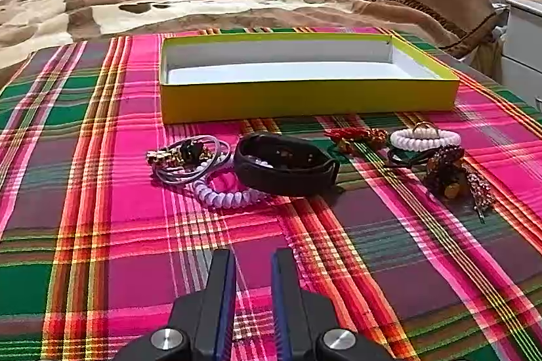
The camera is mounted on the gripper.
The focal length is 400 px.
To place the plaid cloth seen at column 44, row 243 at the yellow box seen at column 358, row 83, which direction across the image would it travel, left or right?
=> Right
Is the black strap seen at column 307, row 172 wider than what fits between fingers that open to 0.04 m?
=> Yes
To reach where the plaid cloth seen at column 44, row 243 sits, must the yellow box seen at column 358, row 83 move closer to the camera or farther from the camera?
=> Closer
